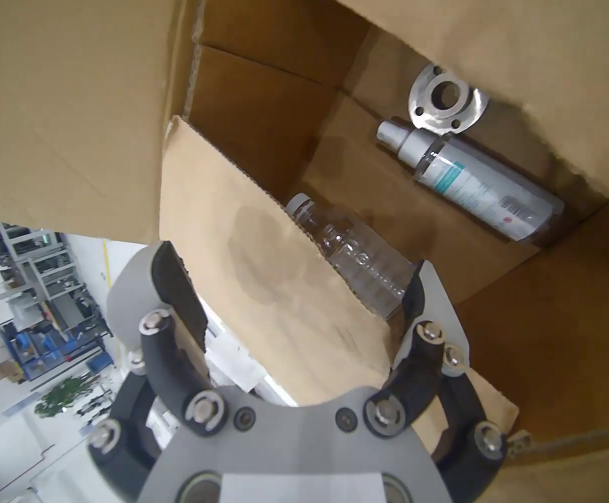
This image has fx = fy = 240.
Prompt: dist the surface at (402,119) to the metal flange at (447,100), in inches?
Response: Roughly 1.4 in

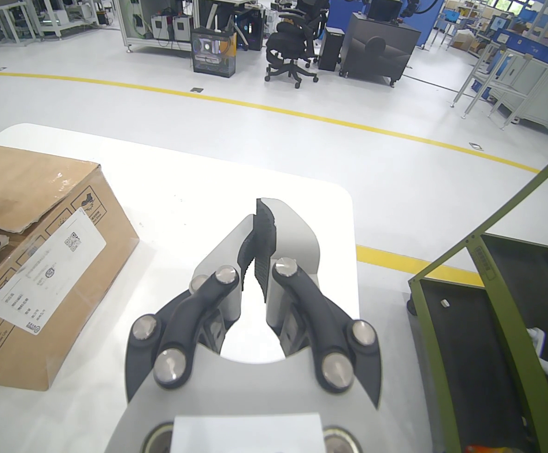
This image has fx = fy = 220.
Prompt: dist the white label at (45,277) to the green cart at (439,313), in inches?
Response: Roughly 44.9 in

